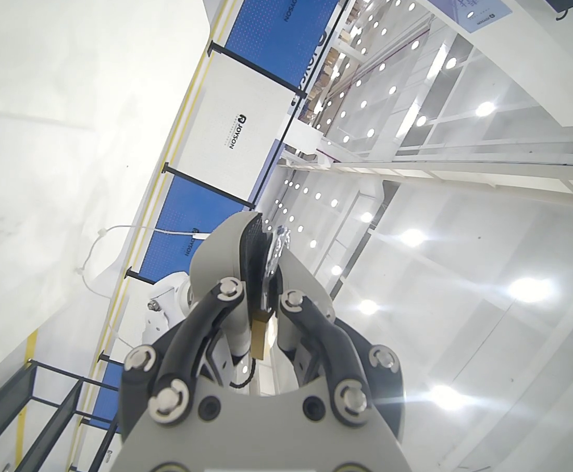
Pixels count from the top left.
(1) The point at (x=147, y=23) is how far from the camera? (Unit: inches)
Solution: 11.1 inches.
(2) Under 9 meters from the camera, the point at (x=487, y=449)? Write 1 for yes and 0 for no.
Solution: 1
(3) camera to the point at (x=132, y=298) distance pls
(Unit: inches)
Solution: 138.1 inches.
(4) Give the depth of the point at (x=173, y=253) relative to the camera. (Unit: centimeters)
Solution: 324.0 centimeters.
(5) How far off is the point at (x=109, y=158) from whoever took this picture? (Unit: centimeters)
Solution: 34.8 centimeters.
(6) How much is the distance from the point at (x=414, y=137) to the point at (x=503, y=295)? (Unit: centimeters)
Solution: 387.6 centimeters.
